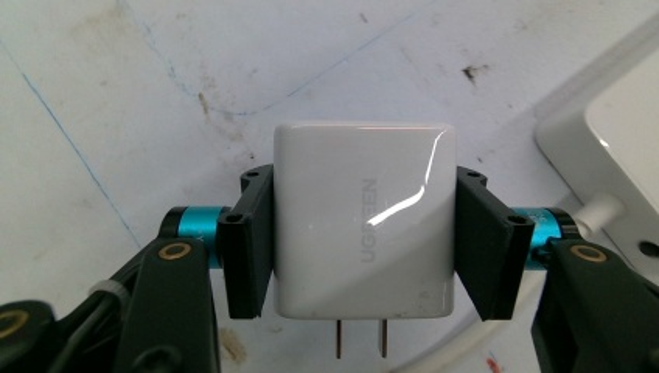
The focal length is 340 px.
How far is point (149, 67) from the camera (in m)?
0.154
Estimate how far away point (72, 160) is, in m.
0.145
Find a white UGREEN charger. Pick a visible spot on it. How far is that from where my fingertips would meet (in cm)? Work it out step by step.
Where the fingertips would meet: at (358, 208), depth: about 11.4 cm
White UGREEN charger: at (364, 174), depth: about 8.8 cm
Forward = object depth - fingertip depth = 8.8 - 11.4 = -2.6 cm
Right of the fingertips: about 0.0 cm
Down from the fingertips: about -1.1 cm
Straight-line distance = sqrt(forward^2 + right^2 + down^2) = sqrt((-2.6)^2 + 0.0^2 + (-1.1)^2) = 2.8 cm
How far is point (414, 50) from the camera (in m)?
0.164
